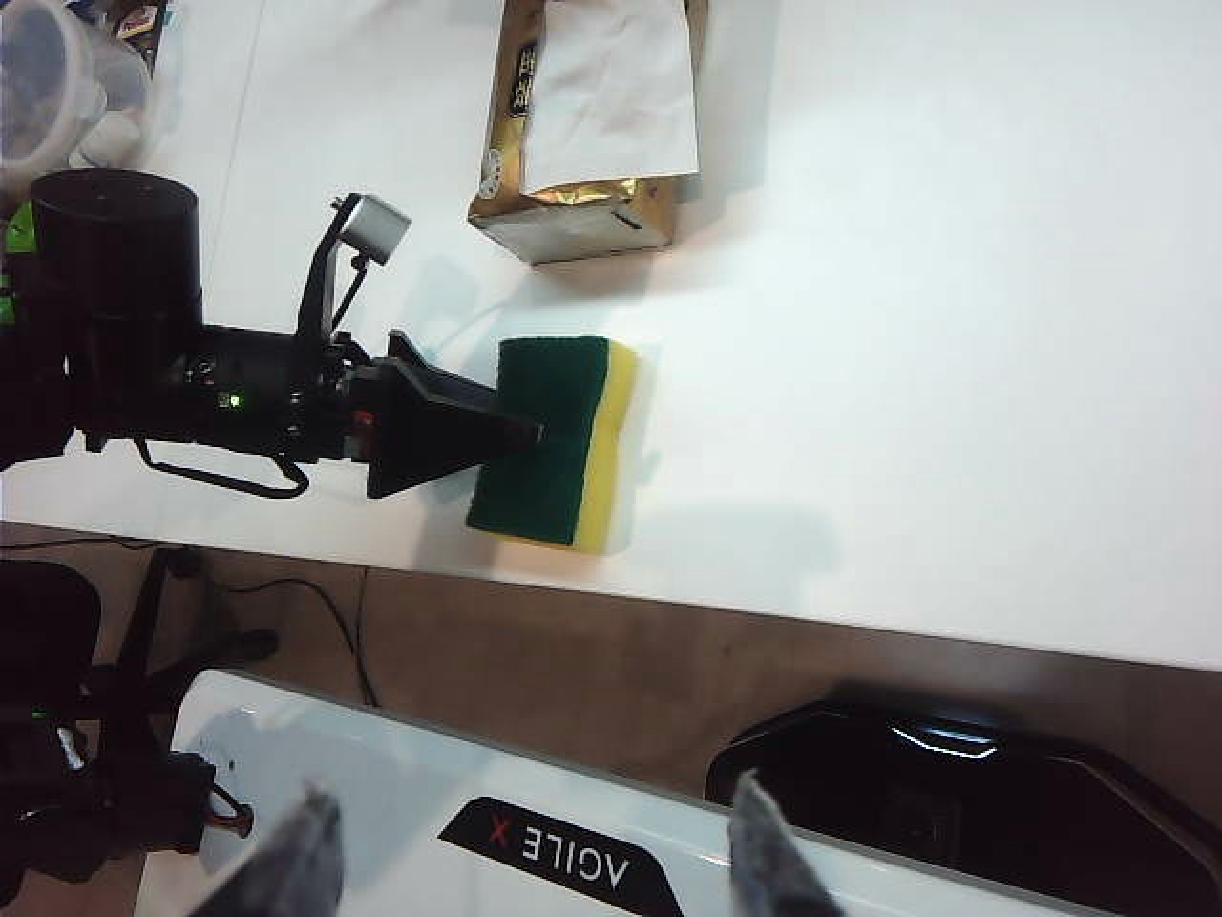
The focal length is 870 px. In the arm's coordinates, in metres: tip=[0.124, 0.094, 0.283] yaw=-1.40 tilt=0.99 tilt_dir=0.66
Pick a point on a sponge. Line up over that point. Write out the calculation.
Sponge: at (548, 495)
Where the gripper would land: (1194, 726)
Offset right in the picture: about -0.201 m
Offset up in the picture: about 0.105 m
Picture right, in the arm's axes = (cos(yaw), sin(yaw)) = (cos(-1.40), sin(-1.40)) = (0.170, -0.985)
Picture up, in the arm's axes = (-sin(yaw), cos(yaw)) = (0.985, 0.170)
Move = offset right * picture right + offset up * picture up = -0.201 * (0.170, -0.985) + 0.105 * (0.985, 0.170) = (0.069, 0.216) m
Goal = tip + move = (0.124, 0.094) + (0.069, 0.216) = (0.193, 0.310) m
Length of the move = sqrt(0.069^2 + 0.216^2) = 0.227 m
Lined up already (within 0.02 m)? 0.227 >= 0.02, so no
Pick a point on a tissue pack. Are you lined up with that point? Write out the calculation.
Tissue pack: at (608, 214)
Where the gripper would land: (1194, 726)
Offset right in the picture: about -0.157 m
Offset up in the picture: about 0.234 m
Picture right, in the arm's axes = (cos(yaw), sin(yaw)) = (cos(-1.40), sin(-1.40)) = (0.170, -0.985)
Picture up, in the arm's axes = (-sin(yaw), cos(yaw)) = (0.985, 0.170)
Move = offset right * picture right + offset up * picture up = -0.157 * (0.170, -0.985) + 0.234 * (0.985, 0.170) = (0.204, 0.194) m
Goal = tip + move = (0.124, 0.094) + (0.204, 0.194) = (0.328, 0.288) m
Length of the move = sqrt(0.204^2 + 0.194^2) = 0.282 m
Lined up (within 0.02 m)? 0.282 >= 0.02, so no
